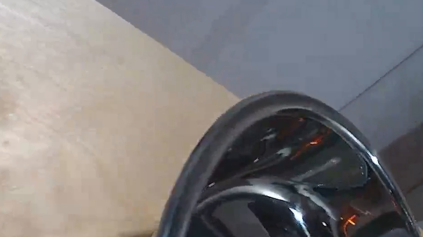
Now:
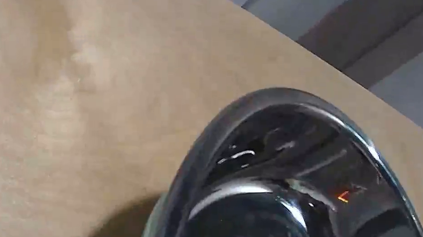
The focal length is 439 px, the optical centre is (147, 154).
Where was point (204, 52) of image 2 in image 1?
hidden
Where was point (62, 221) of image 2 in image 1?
out of view
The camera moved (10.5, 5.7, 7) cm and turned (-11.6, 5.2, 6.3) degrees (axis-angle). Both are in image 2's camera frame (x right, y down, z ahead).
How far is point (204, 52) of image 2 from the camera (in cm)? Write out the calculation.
Same point in image 1: hidden, so can't triangulate
Estimated depth ~ 34.7 cm
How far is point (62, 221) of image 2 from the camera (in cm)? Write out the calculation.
Same point in image 1: out of view, so can't triangulate
Estimated depth ~ 20.8 cm
